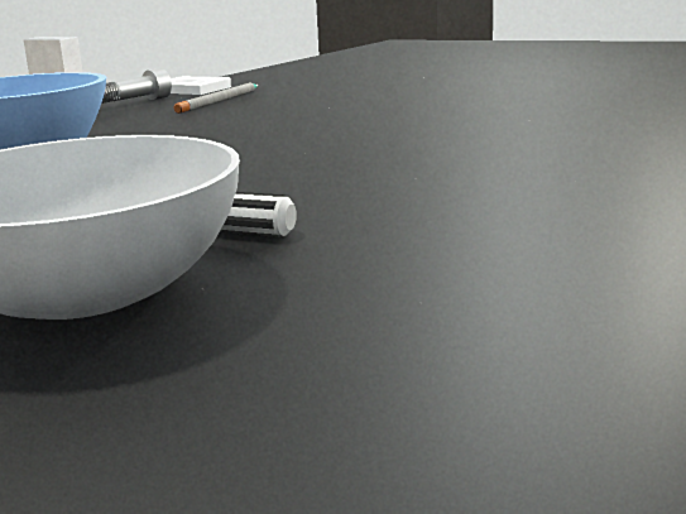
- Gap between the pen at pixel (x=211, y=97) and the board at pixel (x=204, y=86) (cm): 4 cm
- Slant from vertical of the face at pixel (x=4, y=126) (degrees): 26 degrees
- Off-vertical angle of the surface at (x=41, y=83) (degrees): 17 degrees
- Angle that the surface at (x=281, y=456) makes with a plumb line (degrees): 90 degrees
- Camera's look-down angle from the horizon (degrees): 21 degrees
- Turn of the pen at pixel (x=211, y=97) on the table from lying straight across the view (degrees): 64 degrees
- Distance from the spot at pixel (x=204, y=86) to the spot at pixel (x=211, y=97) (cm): 8 cm
